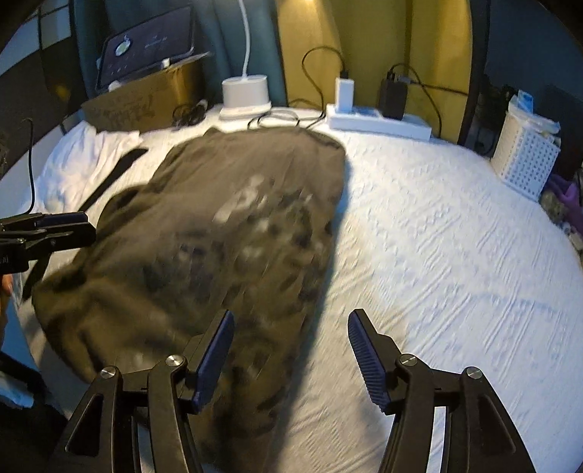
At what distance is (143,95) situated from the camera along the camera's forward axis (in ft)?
1.13

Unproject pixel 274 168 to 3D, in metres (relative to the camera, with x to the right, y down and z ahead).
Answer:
(-0.017, -0.069, 0.231)

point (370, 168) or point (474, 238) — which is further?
point (370, 168)

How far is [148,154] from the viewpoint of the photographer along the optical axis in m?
0.34

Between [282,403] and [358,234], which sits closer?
[282,403]

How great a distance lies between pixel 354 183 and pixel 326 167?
0.04 m

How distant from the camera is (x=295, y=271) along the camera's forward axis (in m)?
0.17

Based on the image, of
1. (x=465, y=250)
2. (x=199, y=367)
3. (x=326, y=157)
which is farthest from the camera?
(x=326, y=157)

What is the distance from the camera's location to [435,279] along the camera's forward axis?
168mm

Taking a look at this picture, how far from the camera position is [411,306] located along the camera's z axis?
154mm

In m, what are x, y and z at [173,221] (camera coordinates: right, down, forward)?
(-0.102, -0.014, 0.186)

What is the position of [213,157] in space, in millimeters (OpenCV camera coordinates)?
(-93, -97, 263)

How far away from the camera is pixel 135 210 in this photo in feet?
0.62

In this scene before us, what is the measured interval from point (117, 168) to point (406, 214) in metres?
0.42

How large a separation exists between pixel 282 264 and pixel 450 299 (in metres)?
0.14

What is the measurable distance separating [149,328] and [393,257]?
195mm

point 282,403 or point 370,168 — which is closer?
point 282,403

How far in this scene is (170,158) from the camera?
0.26 m

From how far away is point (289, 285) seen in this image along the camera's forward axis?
6.35 inches

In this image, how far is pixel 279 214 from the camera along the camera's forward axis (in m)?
0.20

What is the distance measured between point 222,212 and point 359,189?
144 mm

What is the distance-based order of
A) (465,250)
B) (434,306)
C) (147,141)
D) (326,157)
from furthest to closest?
1. (147,141)
2. (326,157)
3. (465,250)
4. (434,306)

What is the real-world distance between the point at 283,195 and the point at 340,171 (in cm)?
7.1
